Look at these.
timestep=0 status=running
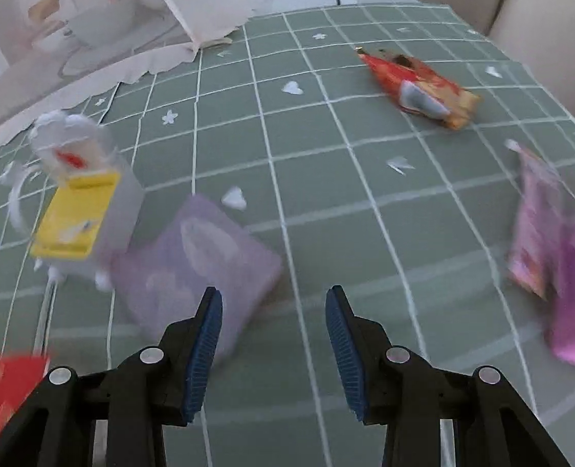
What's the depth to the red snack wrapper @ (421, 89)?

0.177 metres

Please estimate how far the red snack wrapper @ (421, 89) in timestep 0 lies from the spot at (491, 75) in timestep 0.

0.130 metres

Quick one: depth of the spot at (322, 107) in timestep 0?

0.216 metres

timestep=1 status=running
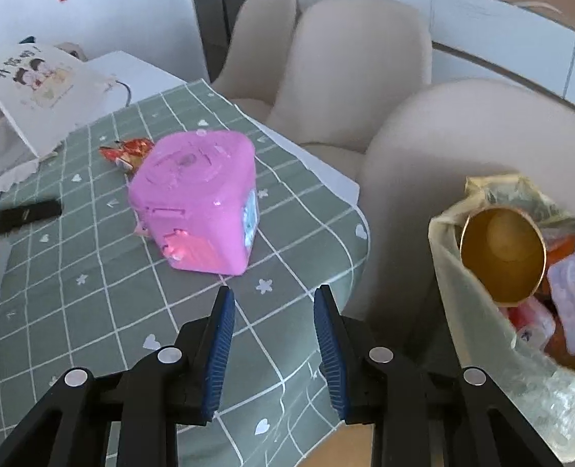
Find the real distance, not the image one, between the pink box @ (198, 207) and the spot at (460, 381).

0.164 metres

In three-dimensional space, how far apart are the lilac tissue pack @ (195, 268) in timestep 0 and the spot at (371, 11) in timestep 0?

0.364 metres

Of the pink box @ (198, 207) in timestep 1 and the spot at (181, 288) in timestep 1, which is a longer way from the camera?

The spot at (181, 288) in timestep 1

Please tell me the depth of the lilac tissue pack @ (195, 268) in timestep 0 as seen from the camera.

0.160 metres

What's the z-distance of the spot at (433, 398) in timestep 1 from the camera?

0.067 metres

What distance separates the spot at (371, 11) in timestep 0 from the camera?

0.311 metres

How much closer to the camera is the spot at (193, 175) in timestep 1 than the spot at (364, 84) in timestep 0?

0.033 metres

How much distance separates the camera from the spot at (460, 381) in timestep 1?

0.065 metres

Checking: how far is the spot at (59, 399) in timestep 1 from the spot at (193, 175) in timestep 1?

0.161 metres

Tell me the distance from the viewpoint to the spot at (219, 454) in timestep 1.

0.163 metres

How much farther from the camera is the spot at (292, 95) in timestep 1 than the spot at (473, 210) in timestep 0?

0.711 metres

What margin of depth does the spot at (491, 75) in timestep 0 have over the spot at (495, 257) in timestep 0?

0.084 metres

